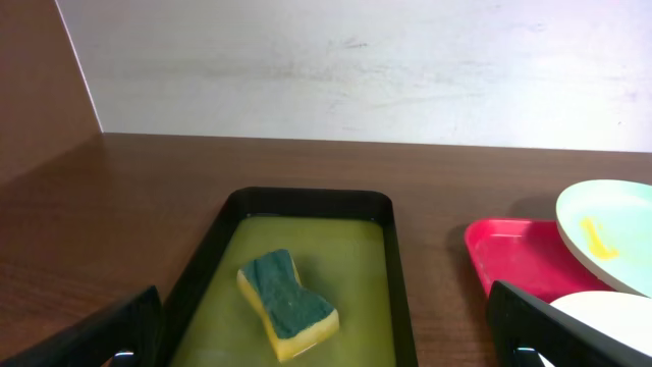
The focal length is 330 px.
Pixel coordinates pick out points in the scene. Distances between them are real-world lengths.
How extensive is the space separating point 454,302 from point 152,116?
615mm

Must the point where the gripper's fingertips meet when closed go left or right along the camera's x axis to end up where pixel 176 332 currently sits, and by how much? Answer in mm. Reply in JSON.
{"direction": "left", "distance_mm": 118}

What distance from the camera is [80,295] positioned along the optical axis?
30.8 centimetres

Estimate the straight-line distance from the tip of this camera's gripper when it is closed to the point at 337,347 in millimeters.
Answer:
189

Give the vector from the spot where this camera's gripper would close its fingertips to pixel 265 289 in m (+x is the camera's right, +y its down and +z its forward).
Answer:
(-0.050, 0.052, 0.178)

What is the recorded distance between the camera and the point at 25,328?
276mm

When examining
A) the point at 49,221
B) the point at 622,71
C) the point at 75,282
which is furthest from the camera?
the point at 622,71

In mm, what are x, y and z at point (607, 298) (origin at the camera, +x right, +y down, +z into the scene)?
(235, 95, 274)

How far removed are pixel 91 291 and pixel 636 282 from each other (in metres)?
0.52

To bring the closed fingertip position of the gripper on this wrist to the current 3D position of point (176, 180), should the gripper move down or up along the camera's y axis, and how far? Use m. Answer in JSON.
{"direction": "up", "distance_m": 0.039}

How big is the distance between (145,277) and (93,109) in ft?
1.59

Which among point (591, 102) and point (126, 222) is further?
point (591, 102)

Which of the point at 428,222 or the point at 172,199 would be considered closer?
the point at 428,222

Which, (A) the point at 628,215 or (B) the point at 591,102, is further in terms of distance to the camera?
(B) the point at 591,102

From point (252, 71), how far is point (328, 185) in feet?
0.84

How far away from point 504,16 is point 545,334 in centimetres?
55.8

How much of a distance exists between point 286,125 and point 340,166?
15.2 centimetres

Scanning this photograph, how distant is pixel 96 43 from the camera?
0.58 meters

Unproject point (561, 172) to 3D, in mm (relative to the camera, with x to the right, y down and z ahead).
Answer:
(366, -18, 510)

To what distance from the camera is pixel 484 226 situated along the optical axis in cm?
37.5

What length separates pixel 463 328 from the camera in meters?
0.28

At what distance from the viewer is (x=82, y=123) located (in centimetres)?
62.4

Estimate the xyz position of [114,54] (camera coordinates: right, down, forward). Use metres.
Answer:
(-0.380, -0.233, 0.587)

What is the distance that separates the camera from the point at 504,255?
0.35 meters

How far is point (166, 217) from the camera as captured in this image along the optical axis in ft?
1.35

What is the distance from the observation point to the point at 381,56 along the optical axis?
1.775 ft

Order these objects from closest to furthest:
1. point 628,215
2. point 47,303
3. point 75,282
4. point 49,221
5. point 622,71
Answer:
point 47,303, point 75,282, point 628,215, point 49,221, point 622,71
